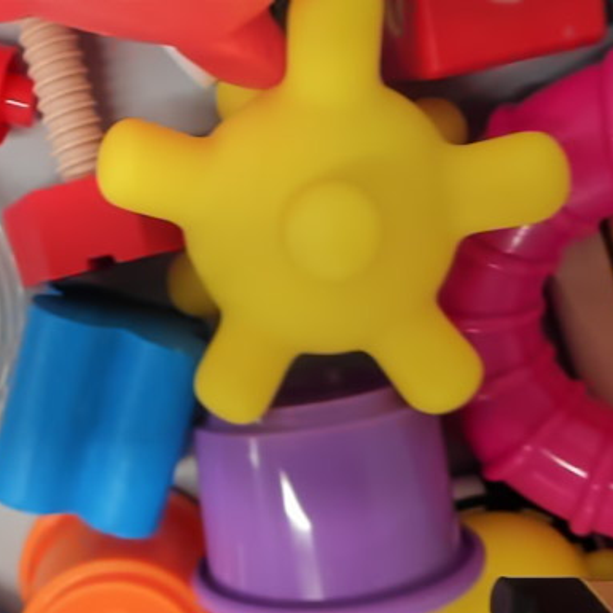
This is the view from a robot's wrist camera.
[request] If you measured from the camera, would the purple round cup at (x=336, y=534) or the yellow toy at (x=325, y=207) be closer?
[reply] the yellow toy
[request] Would the blue lobed block at (x=102, y=402) go between two walls 2 centimetres apart? Return a boolean.
[reply] false
[request] i need the depth for the blue lobed block at (x=102, y=402)
Give it in centimeters. No need to be exact.
[reply] ~16 centimetres
